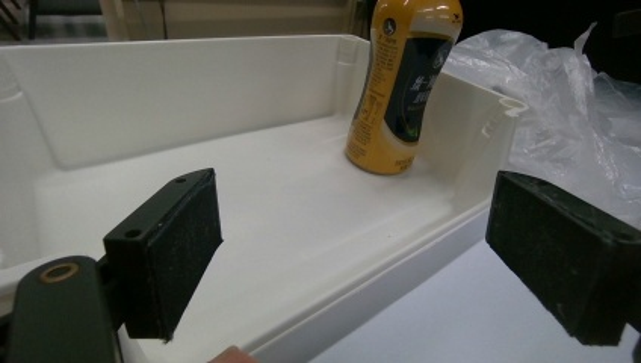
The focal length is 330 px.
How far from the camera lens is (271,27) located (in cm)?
166.9

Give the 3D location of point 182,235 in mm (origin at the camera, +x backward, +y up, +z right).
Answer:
(-77, -13, -33)

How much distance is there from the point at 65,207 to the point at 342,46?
0.877 ft

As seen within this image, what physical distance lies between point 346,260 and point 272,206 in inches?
2.59

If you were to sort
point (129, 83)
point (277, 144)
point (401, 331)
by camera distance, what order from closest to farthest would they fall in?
point (401, 331)
point (129, 83)
point (277, 144)

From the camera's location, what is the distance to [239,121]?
299mm

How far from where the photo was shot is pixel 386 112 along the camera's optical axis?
24.9 centimetres

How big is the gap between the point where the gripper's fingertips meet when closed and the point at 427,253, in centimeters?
9.3

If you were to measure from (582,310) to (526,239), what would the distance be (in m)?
0.020

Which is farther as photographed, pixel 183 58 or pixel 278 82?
pixel 278 82

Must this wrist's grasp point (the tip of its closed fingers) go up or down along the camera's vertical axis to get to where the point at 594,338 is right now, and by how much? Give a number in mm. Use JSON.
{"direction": "down", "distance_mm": 26}

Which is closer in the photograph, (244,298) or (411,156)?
(244,298)

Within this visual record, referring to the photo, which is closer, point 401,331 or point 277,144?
point 401,331

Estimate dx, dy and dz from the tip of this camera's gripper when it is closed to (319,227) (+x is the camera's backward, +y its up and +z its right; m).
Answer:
(-0.105, -0.023, -0.010)

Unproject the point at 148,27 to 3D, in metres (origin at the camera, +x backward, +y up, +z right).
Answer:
(-1.367, 0.646, -0.721)

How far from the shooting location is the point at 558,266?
7.5 centimetres

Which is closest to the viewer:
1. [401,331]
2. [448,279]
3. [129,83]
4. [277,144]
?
[401,331]

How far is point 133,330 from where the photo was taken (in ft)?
0.230

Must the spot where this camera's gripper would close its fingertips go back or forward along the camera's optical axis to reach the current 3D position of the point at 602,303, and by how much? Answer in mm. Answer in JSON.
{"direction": "back", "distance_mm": 46}

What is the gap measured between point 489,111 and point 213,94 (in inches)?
8.54

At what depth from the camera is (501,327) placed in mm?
175

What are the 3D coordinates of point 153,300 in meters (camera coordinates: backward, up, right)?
(-0.067, -0.024, -0.035)

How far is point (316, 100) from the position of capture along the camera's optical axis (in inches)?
13.41

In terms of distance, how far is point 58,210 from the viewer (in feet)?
0.648

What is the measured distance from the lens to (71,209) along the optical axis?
0.201 m

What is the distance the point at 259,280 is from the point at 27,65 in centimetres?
19.3

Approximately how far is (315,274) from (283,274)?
1.8cm
